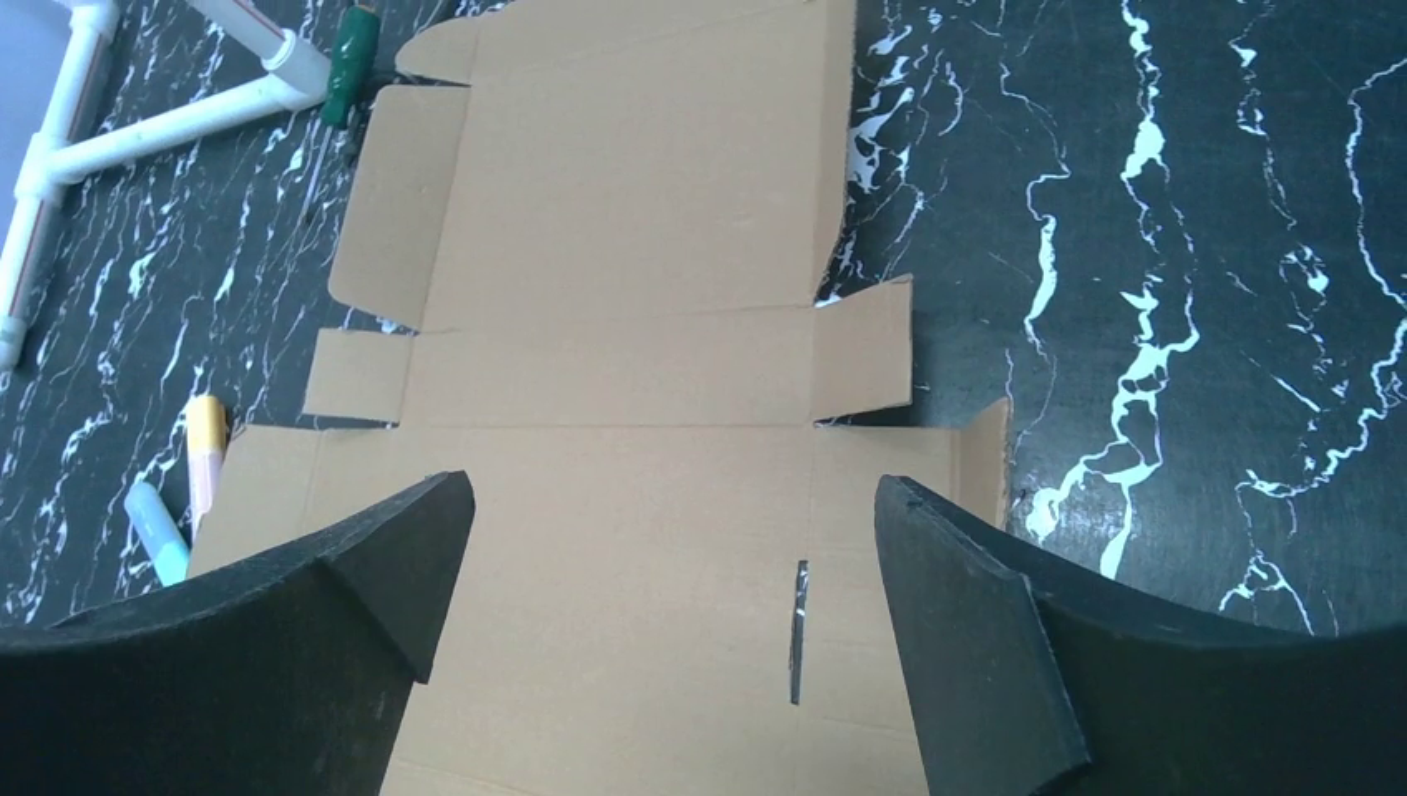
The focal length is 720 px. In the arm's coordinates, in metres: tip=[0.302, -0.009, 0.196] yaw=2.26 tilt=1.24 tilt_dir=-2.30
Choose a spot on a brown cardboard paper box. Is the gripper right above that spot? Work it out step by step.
Brown cardboard paper box: at (593, 214)
Going straight down, the gripper lands at: (853, 573)
Error right in the picture ≈ -0.134 m
Error up in the picture ≈ 0.210 m
Picture right, in the arm's axes = (cos(yaw), sin(yaw)) = (cos(2.26), sin(2.26)) = (-0.636, 0.772)
Picture up, in the arm's axes = (-sin(yaw), cos(yaw)) = (-0.772, -0.636)
Move = error right · picture right + error up · picture up = -0.134 · (-0.636, 0.772) + 0.210 · (-0.772, -0.636) = (-0.077, -0.237) m
Target = tip + move = (0.302, -0.009) + (-0.077, -0.237) = (0.225, -0.246) m
Distance to move = √((-0.077)² + (-0.237)²) = 0.249 m
Lined up (within 0.02 m)? 0.249 ≥ 0.02, so no
